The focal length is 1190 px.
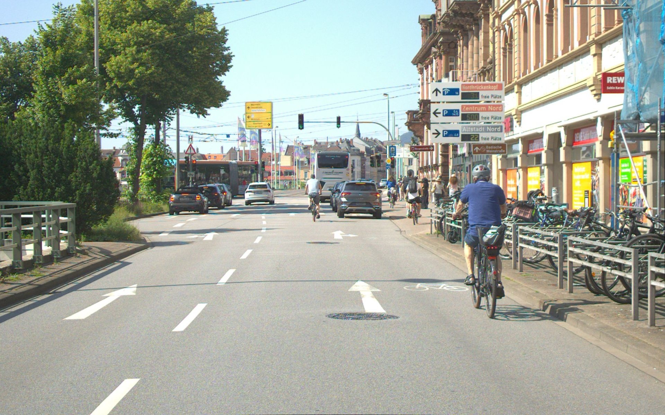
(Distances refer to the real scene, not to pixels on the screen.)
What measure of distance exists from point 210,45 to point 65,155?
89.5ft

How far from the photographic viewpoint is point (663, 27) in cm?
2080

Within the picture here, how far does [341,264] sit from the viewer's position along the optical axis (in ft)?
72.3

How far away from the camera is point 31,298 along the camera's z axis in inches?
664

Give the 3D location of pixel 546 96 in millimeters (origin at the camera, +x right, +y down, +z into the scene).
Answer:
(7410, -3648, 40622)

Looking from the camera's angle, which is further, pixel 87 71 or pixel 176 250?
pixel 87 71

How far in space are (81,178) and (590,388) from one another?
22.6 m

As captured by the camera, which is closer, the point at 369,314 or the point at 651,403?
the point at 651,403

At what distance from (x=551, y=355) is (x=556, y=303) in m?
4.02

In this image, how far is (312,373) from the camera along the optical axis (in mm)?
9616

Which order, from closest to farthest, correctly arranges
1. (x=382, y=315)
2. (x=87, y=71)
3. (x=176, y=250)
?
1. (x=382, y=315)
2. (x=176, y=250)
3. (x=87, y=71)

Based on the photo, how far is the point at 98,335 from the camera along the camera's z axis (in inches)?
504

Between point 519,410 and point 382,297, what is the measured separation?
7.96 meters

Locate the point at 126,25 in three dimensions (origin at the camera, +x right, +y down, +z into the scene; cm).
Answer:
(-1005, -872, 5844)

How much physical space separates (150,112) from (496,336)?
4851 cm

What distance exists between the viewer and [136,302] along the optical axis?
16.1m

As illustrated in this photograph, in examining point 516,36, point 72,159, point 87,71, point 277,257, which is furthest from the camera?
point 516,36

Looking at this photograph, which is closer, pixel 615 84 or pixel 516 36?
pixel 615 84

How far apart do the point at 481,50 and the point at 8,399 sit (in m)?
51.7

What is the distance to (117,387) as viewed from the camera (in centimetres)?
946

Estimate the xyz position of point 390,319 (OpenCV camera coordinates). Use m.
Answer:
(0.69, 1.32, 13.60)

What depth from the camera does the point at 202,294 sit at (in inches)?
671

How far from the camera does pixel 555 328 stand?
12.9 meters
